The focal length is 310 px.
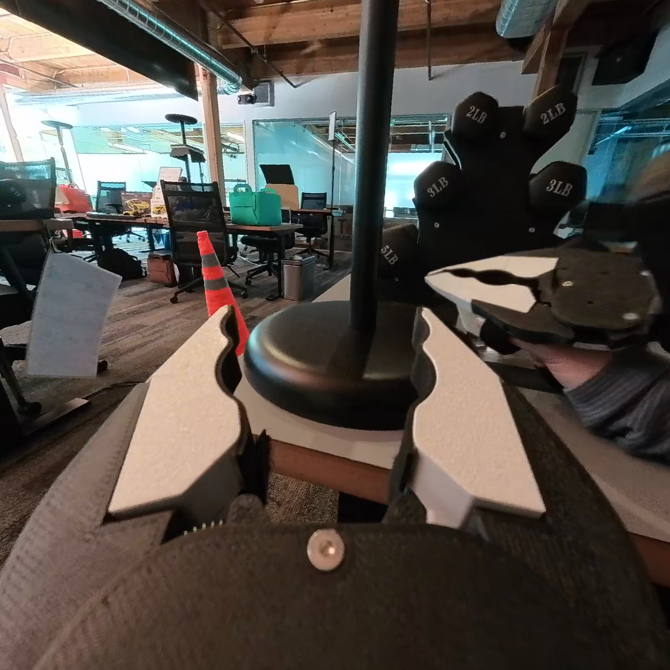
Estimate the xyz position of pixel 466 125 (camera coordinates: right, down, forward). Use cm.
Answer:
(17.0, -27.2, 40.8)

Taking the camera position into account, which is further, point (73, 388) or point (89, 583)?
point (73, 388)

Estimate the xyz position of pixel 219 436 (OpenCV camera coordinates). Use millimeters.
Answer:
(-28, 24, 72)

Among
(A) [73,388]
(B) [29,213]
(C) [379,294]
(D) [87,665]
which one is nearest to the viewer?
(D) [87,665]

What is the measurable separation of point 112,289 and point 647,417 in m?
1.607

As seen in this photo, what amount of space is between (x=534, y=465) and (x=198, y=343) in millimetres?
100

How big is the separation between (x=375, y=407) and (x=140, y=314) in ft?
9.134

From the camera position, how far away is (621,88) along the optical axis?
4.700m

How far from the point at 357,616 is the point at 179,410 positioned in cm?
6.0

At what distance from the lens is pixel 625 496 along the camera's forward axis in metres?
0.186

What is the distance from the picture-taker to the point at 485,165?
44.0 cm

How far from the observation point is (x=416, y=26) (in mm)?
4044

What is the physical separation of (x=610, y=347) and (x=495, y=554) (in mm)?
206

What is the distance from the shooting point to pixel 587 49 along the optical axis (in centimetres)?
452.8

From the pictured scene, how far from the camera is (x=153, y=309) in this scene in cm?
262.0

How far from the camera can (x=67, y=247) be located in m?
2.793

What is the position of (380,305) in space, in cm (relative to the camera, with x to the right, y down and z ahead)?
(5.9, -3.9, 41.2)

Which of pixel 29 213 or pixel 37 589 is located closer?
pixel 37 589

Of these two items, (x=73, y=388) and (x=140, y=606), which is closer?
(x=140, y=606)

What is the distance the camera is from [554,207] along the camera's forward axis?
0.411 metres

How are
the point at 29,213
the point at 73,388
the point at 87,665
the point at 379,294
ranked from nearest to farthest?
the point at 87,665, the point at 379,294, the point at 29,213, the point at 73,388

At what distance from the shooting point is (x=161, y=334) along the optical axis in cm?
213.3

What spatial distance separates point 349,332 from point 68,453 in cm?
130.9
